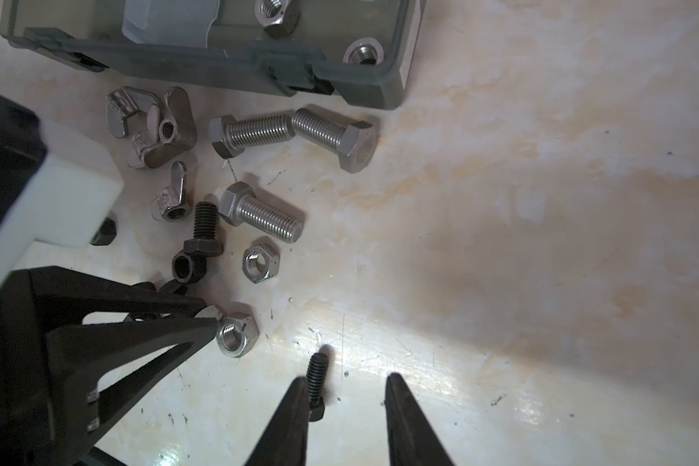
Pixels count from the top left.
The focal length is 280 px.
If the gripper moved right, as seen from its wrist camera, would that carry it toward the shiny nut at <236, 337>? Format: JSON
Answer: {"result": "no"}
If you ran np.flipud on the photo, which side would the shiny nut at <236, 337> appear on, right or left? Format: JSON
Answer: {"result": "left"}
